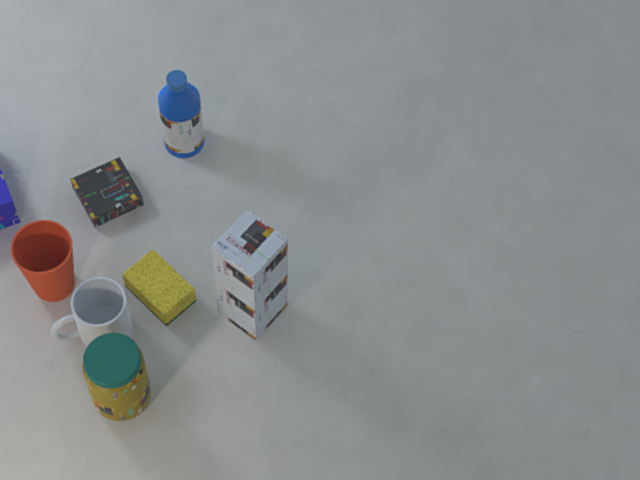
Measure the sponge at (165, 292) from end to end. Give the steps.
True size ≈ 9.8 cm
Edge pixels: (135, 263), (183, 310)
Size in pixels = sqrt((183 - 135)^2 + (310 - 263)^2) = 67 px
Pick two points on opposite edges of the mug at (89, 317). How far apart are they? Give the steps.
True size ≈ 7.9 cm
Edge pixels: (81, 283), (94, 338)
Size in pixels = sqrt((94 - 81)^2 + (338 - 283)^2) = 57 px
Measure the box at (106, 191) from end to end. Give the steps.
True size ≈ 8.4 cm
Edge pixels: (81, 203), (132, 180)
Size in pixels = sqrt((132 - 81)^2 + (203 - 180)^2) = 56 px
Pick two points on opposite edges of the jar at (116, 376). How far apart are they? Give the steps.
True size ≈ 7.8 cm
Edge pixels: (88, 386), (145, 367)
Size in pixels = sqrt((145 - 88)^2 + (386 - 367)^2) = 60 px
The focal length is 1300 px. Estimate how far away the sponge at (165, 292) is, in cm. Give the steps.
Depth = focal length * true size / size in pixels = 1300 * 9.8 / 67 = 190.1 cm
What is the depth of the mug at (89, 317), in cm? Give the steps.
Depth = focal length * true size / size in pixels = 1300 * 7.9 / 57 = 180.2 cm
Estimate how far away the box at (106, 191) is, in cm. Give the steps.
Depth = focal length * true size / size in pixels = 1300 * 8.4 / 56 = 195.0 cm
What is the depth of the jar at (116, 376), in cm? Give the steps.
Depth = focal length * true size / size in pixels = 1300 * 7.8 / 60 = 169.0 cm
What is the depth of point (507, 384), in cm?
184.2
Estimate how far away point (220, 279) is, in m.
1.77
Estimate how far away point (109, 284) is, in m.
1.81
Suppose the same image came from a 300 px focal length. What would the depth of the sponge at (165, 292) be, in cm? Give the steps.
Depth = focal length * true size / size in pixels = 300 * 9.8 / 67 = 43.9 cm
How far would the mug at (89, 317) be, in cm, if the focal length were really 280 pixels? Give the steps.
Depth = focal length * true size / size in pixels = 280 * 7.9 / 57 = 38.8 cm
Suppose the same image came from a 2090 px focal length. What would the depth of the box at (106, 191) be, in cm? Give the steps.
Depth = focal length * true size / size in pixels = 2090 * 8.4 / 56 = 313.5 cm
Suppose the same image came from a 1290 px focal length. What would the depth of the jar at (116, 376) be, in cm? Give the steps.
Depth = focal length * true size / size in pixels = 1290 * 7.8 / 60 = 167.7 cm
